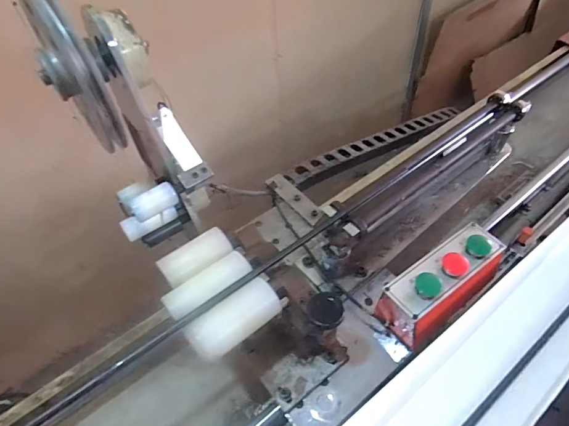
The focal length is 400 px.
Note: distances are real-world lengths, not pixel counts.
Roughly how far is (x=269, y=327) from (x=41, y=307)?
91.4 centimetres

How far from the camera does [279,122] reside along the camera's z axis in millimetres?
1425

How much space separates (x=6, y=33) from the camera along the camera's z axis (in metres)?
0.88

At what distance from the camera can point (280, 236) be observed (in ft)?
2.65

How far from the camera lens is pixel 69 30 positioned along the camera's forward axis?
471 mm

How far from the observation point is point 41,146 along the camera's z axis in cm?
107.1

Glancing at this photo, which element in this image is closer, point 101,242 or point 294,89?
point 101,242

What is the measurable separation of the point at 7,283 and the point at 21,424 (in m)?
0.56

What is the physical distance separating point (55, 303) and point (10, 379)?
0.899ft

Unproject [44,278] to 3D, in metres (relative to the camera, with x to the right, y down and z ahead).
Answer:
(-0.700, 0.192, 1.205)

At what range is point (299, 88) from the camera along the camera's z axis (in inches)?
55.87

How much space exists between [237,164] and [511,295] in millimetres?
973

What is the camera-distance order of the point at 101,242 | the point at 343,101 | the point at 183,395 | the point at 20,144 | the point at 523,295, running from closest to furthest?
the point at 523,295
the point at 183,395
the point at 20,144
the point at 101,242
the point at 343,101

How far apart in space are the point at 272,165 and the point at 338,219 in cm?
92.9

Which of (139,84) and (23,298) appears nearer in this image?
(139,84)

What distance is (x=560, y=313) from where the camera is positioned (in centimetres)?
65.9

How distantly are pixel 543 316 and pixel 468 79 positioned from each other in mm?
1660

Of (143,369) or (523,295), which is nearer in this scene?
(523,295)

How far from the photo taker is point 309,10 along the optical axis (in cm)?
125.9

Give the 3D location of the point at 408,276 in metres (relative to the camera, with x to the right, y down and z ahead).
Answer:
(0.196, 0.101, 0.619)

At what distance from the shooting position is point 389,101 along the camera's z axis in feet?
5.73

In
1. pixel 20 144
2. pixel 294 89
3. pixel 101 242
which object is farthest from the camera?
pixel 294 89

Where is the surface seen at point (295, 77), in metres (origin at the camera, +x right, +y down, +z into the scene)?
(0.041, -0.471, 1.386)
